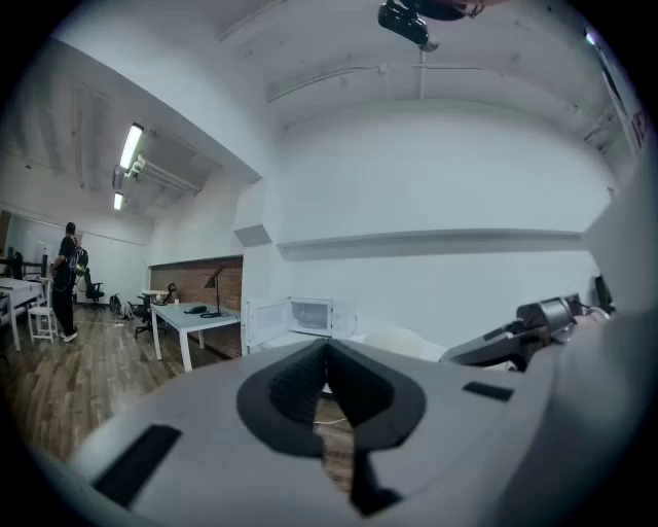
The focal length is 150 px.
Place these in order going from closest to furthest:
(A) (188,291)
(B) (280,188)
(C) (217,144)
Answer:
(C) (217,144) < (B) (280,188) < (A) (188,291)

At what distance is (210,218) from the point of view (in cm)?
191.4

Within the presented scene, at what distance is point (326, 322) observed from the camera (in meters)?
1.01

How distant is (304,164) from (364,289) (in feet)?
4.40

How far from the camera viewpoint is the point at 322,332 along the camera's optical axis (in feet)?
3.15

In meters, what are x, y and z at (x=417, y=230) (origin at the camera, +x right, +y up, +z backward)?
(0.625, 0.239, -0.999)

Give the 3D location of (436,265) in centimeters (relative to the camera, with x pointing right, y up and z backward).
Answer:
(83.0, -1.0, -106.6)

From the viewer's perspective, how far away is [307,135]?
4.792 ft

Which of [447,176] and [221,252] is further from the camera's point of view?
[221,252]

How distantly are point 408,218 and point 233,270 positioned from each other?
1972mm

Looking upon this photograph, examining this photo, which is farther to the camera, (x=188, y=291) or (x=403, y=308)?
(x=188, y=291)

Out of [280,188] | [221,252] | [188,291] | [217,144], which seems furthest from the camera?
[188,291]

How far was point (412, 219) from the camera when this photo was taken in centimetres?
101.9

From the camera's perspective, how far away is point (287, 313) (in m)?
1.04

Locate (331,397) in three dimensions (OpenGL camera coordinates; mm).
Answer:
(19, -1267, -1197)

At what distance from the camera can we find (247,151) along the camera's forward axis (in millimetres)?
1134

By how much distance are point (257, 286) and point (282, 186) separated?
3.356ft

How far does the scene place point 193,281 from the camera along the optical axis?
2.08 metres

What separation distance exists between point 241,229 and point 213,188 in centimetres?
155.9

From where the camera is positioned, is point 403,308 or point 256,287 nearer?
point 403,308

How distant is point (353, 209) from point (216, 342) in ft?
7.93

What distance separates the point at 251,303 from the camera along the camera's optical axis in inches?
29.18

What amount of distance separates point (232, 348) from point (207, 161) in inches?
117.68
